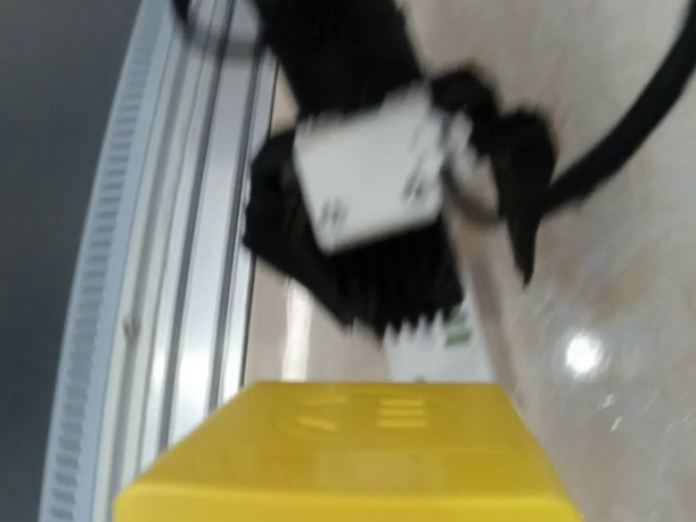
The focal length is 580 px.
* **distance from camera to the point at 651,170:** 32.4 centimeters
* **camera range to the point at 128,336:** 34.9 centimeters
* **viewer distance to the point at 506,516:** 5.7 centimeters
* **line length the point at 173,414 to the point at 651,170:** 31.9 centimeters
